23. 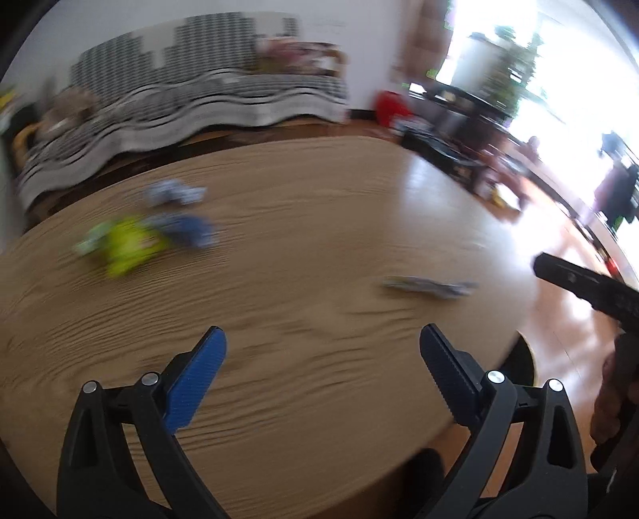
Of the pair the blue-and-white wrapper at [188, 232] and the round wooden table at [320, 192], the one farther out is the round wooden table.
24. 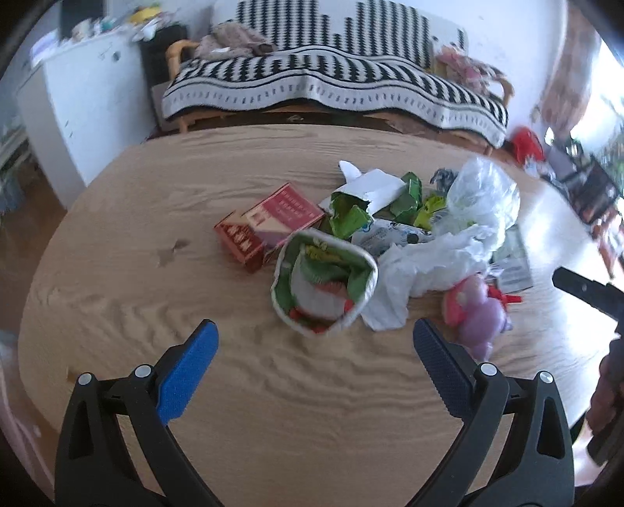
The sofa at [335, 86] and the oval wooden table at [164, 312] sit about 0.939 meters from each other.
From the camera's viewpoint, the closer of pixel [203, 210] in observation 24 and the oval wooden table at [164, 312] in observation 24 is the oval wooden table at [164, 312] in observation 24.
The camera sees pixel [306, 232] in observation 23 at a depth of 0.297 meters.
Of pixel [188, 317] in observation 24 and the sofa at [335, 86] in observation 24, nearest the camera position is pixel [188, 317] in observation 24.
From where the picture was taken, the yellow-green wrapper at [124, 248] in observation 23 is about 0.205 meters away.
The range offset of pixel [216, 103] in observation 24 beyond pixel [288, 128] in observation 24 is 0.401 meters.
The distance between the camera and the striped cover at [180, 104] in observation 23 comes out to 0.701 meters.
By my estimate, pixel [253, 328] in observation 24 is 0.187 meters from the camera.
